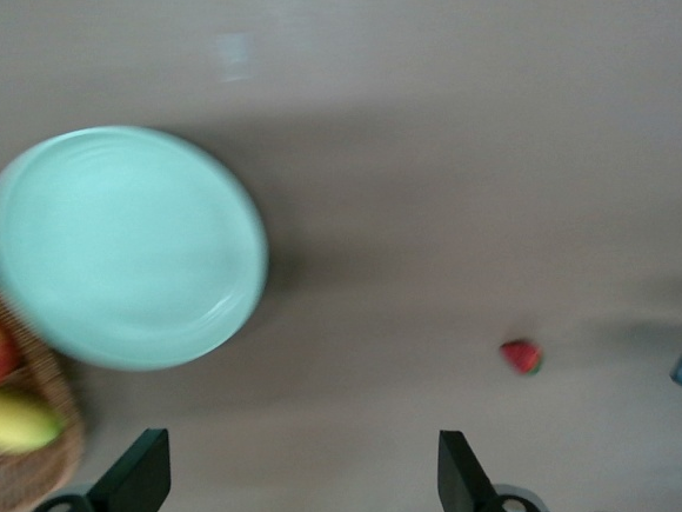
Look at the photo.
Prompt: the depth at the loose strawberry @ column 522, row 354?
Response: 432 millimetres

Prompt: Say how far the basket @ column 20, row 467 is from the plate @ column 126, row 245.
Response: 261 millimetres

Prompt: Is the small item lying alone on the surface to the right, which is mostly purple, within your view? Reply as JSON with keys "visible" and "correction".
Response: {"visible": true, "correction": "The small item is mostly red, not purple."}

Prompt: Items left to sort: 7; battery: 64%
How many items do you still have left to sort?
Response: I have 7 items left to sort.

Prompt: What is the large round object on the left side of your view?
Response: A plate

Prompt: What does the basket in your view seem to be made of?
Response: Woven wicker

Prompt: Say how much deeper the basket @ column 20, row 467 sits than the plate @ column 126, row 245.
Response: 65 millimetres

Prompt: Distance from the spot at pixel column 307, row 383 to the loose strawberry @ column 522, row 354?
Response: 208 millimetres

